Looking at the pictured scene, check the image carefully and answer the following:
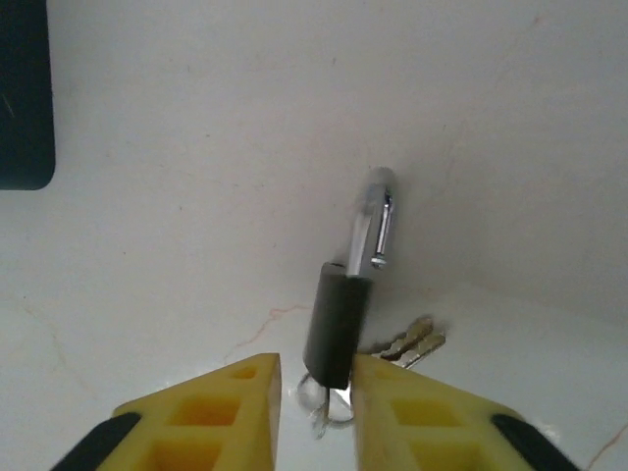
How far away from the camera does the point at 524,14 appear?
10.4 cm

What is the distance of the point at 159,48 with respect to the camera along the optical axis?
0.14 m

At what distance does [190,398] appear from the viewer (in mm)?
71

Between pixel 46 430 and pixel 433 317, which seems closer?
pixel 433 317

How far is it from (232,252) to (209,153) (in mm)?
36

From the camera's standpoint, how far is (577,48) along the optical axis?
101 millimetres

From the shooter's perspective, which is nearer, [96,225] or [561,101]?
[561,101]

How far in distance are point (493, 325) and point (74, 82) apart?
176mm

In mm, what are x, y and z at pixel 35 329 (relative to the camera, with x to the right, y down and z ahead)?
(-124, 42, 172)

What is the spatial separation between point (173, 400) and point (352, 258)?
0.07 meters

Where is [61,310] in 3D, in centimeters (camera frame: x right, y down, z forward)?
(-10.9, 3.3, 16.6)

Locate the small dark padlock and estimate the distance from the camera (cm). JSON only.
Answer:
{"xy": [336, 329], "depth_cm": 10.7}

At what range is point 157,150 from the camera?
143mm

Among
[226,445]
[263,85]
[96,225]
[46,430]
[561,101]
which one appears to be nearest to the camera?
[226,445]

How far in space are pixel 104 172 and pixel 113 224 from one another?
0.068 ft

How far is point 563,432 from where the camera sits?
0.11 meters

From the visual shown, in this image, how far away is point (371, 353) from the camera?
127mm

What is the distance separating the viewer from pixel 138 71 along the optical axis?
0.14m

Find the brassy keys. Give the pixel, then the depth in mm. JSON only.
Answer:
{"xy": [407, 343], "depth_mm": 122}

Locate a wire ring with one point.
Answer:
(325, 400)
